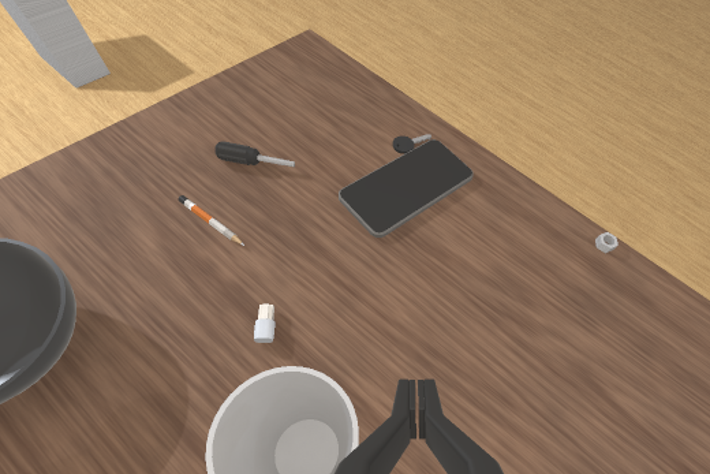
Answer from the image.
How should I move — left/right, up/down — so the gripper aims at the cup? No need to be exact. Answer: Left: 0.10 m, down: 0.10 m
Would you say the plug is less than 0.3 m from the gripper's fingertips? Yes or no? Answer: Yes
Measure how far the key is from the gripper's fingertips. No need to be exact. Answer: 0.37 m
